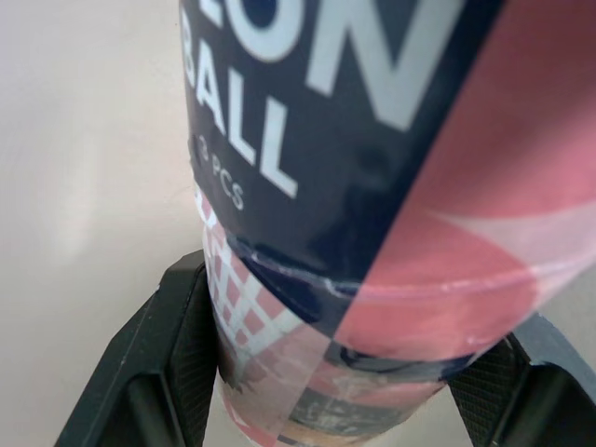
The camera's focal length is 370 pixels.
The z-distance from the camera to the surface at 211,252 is 0.061 m.
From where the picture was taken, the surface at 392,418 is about 0.071 m away.
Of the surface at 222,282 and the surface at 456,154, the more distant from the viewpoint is the surface at 222,282.
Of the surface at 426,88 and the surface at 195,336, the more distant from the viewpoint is the surface at 195,336.
